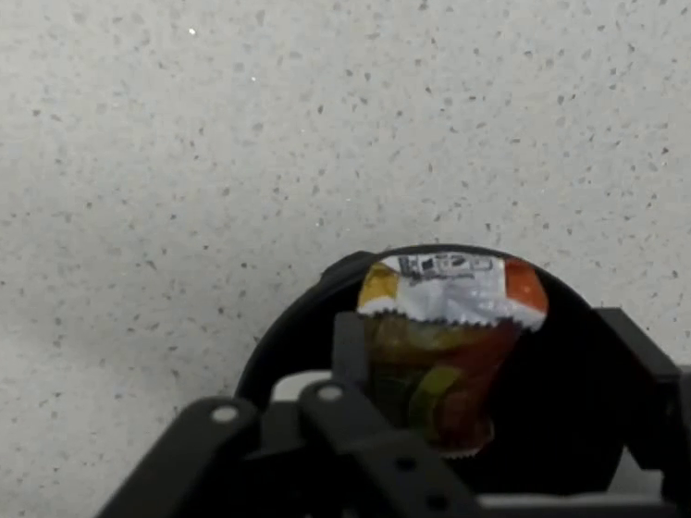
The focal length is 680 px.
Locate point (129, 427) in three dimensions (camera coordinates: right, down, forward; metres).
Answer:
(-0.079, 0.062, 0.248)

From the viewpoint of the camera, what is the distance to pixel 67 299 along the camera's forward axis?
0.231 metres

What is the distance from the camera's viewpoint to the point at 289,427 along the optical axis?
0.397ft

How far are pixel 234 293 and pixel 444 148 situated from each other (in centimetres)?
8.8

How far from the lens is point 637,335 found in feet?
0.475

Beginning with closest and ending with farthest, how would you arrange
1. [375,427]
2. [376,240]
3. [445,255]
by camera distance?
[375,427] < [445,255] < [376,240]

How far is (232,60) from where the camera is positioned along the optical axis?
0.215 meters

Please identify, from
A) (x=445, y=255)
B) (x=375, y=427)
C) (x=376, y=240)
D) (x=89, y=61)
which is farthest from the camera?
(x=376, y=240)

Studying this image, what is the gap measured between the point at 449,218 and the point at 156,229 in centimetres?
10.0

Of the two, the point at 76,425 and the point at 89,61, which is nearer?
the point at 89,61

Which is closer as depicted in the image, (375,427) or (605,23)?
(375,427)

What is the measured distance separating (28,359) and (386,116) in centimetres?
14.9

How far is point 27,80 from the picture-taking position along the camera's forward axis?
21.0cm

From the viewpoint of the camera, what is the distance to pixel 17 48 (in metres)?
0.207

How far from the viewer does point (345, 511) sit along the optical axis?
103 mm

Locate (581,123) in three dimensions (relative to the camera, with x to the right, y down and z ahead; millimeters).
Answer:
(81, -46, 234)

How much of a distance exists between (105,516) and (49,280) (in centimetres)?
15.4

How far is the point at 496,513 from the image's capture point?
90 mm

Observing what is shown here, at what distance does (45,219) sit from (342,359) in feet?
0.434

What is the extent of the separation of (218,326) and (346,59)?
101 mm

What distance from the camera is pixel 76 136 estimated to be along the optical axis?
216 mm

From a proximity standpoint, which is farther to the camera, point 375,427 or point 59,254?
point 59,254

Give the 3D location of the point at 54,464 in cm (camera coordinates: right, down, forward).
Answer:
(-10.8, 7.6, 24.9)
